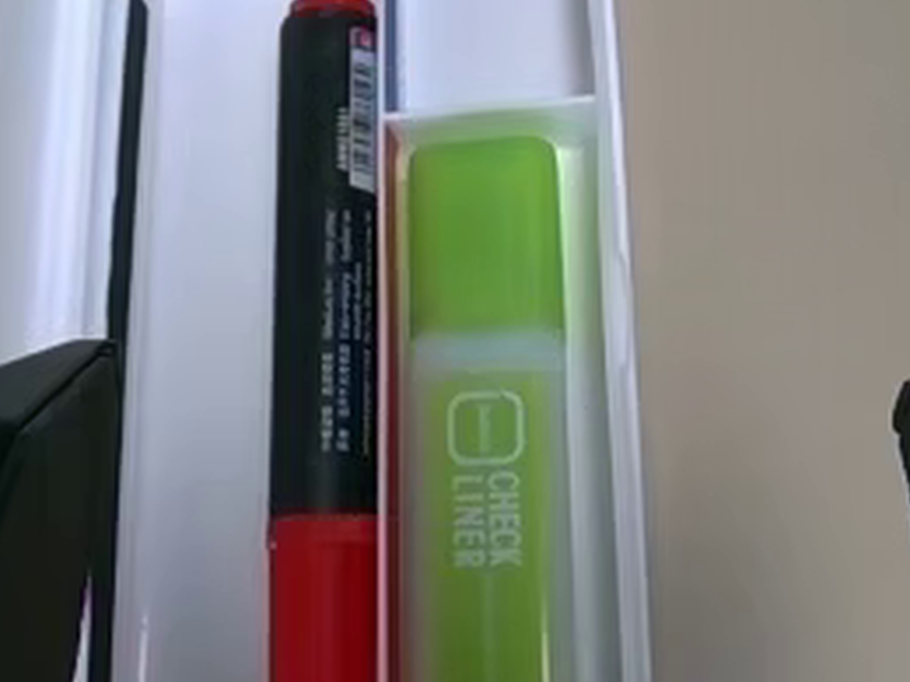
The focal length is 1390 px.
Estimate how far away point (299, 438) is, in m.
0.216
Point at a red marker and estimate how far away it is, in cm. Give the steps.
Location: (327, 54)
Edge pixels: (274, 363), (376, 363)
Apparent span = 376 - 274 = 102 px
True span ≈ 1.6 cm
Depth = focal length * true span / apparent span = 1390 * 1.6 / 102 = 21.8 cm
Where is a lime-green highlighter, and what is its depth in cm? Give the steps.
Location: (481, 414)
Edge pixels: (407, 491), (565, 491)
Apparent span = 565 - 407 = 158 px
True span ≈ 2.4 cm
Depth = focal length * true span / apparent span = 1390 * 2.4 / 158 = 21.1 cm
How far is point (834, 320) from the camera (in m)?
0.222
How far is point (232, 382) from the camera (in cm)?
23.2
